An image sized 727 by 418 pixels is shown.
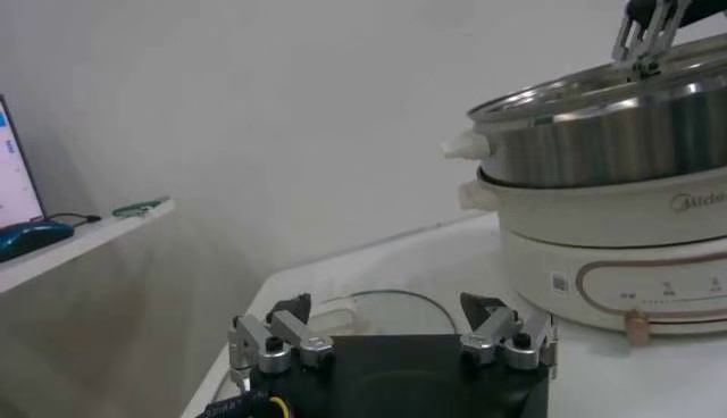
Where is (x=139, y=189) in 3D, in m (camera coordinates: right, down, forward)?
(-0.448, -0.046, 0.727)

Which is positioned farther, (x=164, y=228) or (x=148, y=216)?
(x=164, y=228)

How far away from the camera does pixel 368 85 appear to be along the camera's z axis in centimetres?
67.2

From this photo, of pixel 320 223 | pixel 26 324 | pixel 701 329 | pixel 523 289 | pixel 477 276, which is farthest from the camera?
pixel 26 324

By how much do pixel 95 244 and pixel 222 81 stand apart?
0.35 meters

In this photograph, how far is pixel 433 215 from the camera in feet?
2.42

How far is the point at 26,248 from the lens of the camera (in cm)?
46.3

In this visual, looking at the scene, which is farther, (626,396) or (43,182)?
(43,182)

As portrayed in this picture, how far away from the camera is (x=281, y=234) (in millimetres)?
751

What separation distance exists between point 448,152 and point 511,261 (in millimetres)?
141

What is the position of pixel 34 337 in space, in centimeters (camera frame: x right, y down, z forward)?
(-73.9, 27.8, 82.1)

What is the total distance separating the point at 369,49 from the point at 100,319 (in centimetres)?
80.0

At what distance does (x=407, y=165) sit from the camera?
711 millimetres

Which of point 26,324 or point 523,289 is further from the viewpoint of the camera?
point 26,324

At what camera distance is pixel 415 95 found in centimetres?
67.6

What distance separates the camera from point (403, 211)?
0.74 m

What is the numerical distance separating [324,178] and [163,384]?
0.61 metres

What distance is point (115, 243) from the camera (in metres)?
0.76

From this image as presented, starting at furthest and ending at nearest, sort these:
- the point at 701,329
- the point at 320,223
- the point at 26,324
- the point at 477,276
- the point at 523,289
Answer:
the point at 26,324 → the point at 320,223 → the point at 477,276 → the point at 523,289 → the point at 701,329

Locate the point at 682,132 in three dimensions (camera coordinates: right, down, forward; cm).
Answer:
(21.8, -5.6, 25.6)

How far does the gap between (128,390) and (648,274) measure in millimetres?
1024

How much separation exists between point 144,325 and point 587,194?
2.885 feet

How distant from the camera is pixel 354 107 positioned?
2.239 ft
